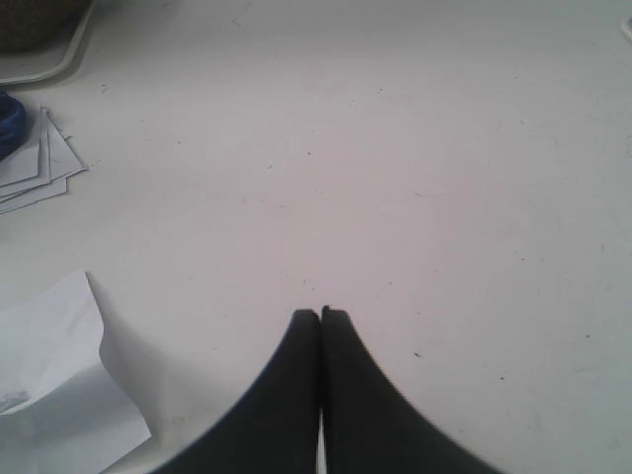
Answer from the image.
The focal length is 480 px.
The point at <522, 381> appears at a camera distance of 24 centimeters.
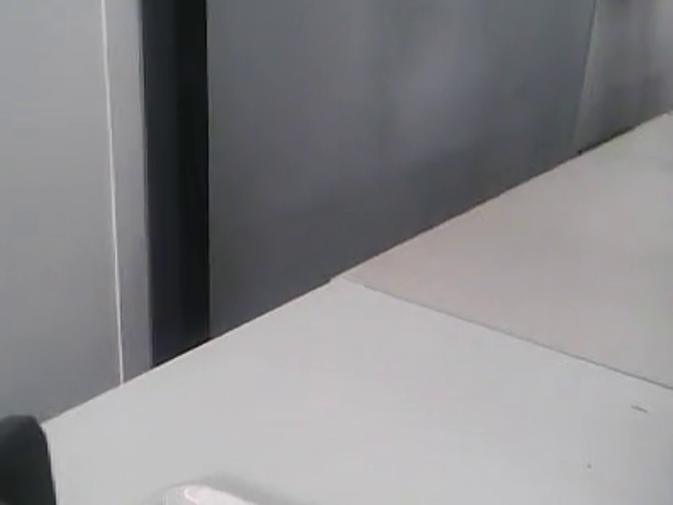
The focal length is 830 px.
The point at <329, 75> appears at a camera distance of 134 centimeters.
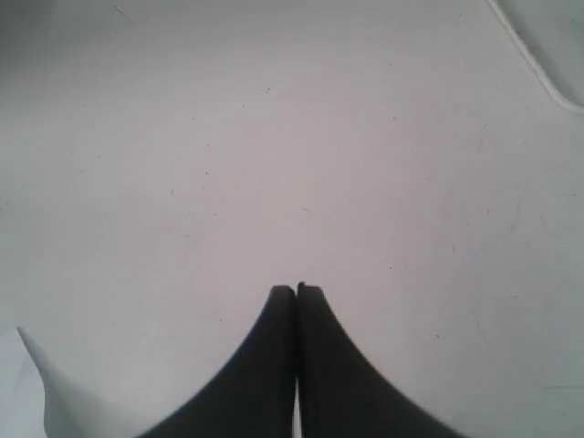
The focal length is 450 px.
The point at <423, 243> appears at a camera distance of 34 centimeters.
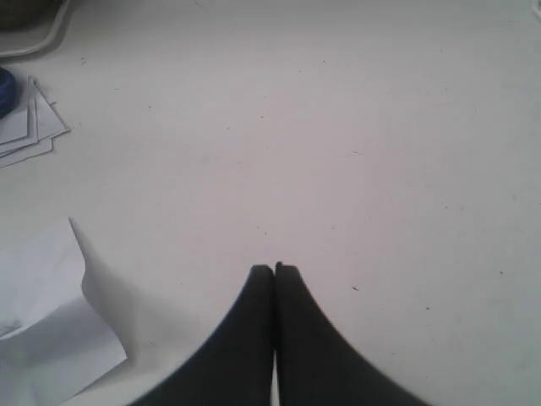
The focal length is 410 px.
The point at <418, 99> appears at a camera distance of 38 centimeters.
